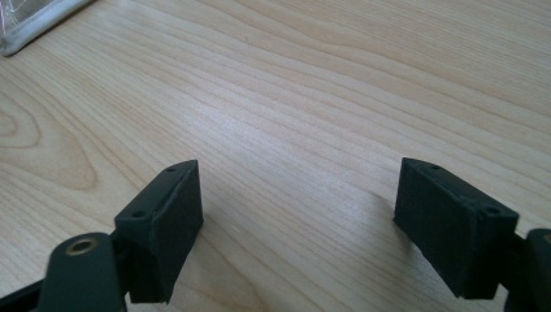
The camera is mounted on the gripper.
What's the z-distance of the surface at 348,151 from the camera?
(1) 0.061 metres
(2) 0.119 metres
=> 2
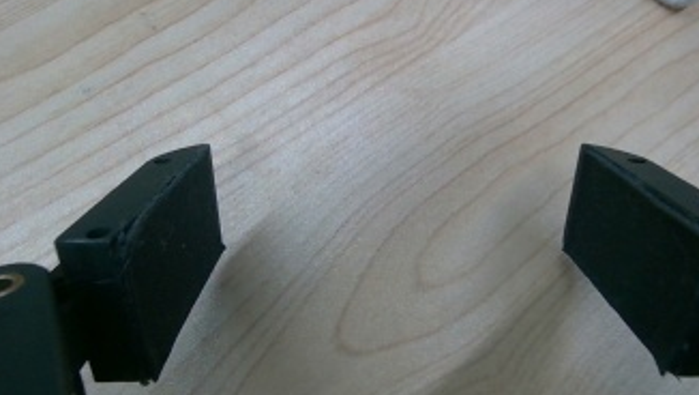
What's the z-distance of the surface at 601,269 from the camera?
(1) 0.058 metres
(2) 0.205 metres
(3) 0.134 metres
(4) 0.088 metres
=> 4
